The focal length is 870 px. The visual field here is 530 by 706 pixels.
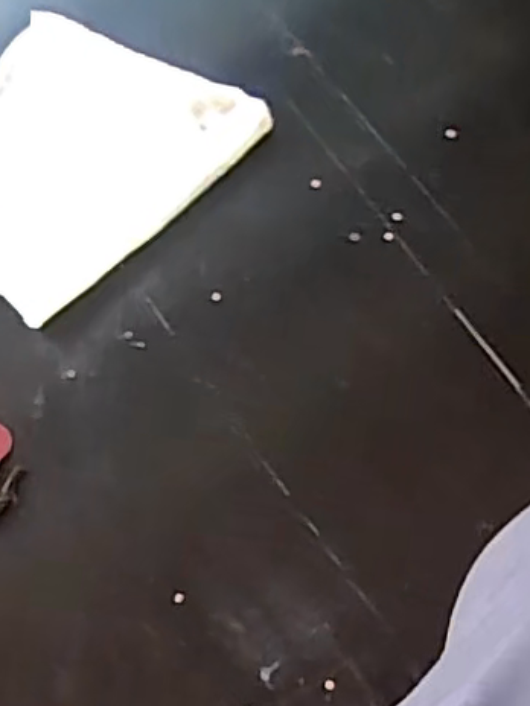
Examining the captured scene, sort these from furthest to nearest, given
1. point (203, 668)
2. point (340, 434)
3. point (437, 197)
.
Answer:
point (437, 197)
point (340, 434)
point (203, 668)

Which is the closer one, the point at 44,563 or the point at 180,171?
the point at 44,563

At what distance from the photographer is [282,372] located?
60.3 cm

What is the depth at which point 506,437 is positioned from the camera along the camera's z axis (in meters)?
0.565

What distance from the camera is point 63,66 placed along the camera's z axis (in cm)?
70.8

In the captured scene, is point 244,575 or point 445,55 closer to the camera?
point 244,575

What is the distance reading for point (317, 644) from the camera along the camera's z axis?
51.9 centimetres

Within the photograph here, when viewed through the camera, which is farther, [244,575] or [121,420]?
[121,420]

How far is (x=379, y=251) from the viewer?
62.9 centimetres

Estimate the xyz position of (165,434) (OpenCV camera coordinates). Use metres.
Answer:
(-0.068, 0.056, 0.592)

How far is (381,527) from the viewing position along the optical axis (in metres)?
0.550

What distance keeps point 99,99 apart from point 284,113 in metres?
0.137

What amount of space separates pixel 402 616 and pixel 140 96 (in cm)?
42.4

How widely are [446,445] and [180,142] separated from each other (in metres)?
0.297

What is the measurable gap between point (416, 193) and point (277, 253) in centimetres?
10.7

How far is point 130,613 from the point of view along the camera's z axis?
54.2 centimetres

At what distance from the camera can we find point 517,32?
696mm

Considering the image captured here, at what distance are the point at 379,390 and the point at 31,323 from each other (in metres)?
0.251

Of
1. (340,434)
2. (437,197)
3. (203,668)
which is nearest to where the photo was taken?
(203,668)

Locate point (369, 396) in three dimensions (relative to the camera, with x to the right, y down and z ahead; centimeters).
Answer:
(7.0, 3.0, 58.9)

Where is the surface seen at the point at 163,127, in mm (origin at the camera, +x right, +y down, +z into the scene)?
(-73, -161, 677)

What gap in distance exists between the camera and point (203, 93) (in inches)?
26.73

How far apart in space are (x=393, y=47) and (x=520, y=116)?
4.12 inches
